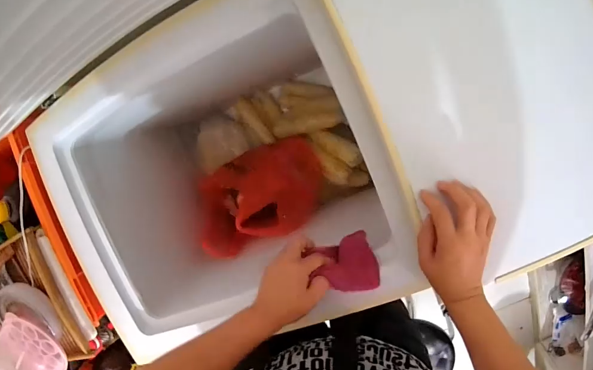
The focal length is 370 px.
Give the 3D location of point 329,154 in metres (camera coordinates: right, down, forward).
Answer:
(0.090, -0.084, 1.003)

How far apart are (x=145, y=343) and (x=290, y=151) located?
582 millimetres

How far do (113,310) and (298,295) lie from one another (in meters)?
0.387

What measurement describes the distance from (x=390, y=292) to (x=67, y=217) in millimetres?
571

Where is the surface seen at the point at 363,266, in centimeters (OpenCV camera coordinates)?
(9.6, 11.5, 51.0)

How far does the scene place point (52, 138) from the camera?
0.573 m

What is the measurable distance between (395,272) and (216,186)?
1.576 feet

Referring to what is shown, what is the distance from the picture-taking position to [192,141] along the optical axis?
1008mm

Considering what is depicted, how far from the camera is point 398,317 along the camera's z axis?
2.028 ft

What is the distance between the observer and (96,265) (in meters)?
0.593

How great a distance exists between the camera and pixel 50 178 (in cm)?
57.6

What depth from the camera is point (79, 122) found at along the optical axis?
1.859ft

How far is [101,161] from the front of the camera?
665 millimetres

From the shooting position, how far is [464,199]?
1.275 feet

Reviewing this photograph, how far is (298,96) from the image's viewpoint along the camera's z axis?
1.099 meters

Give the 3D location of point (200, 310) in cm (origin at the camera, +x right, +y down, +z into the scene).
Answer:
(-16.7, 21.6, 59.7)
